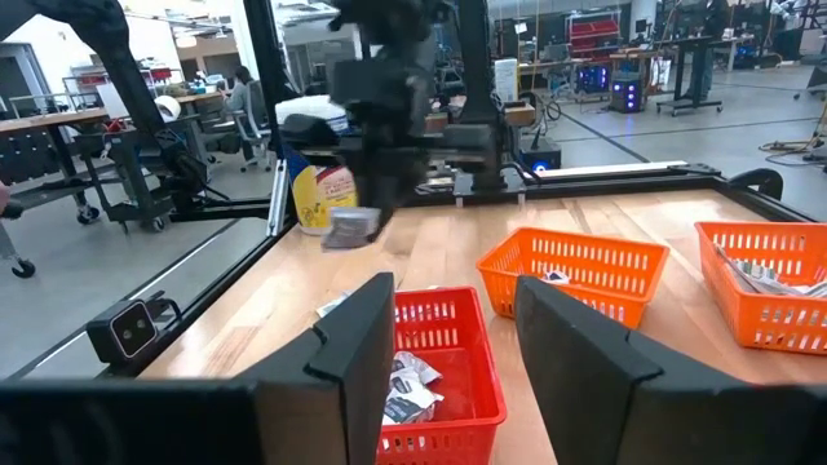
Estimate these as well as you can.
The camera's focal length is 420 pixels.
my fingertips and the red basket at (441, 324): how far apart? [millimeters]
Answer:
277 mm from the fingertips.
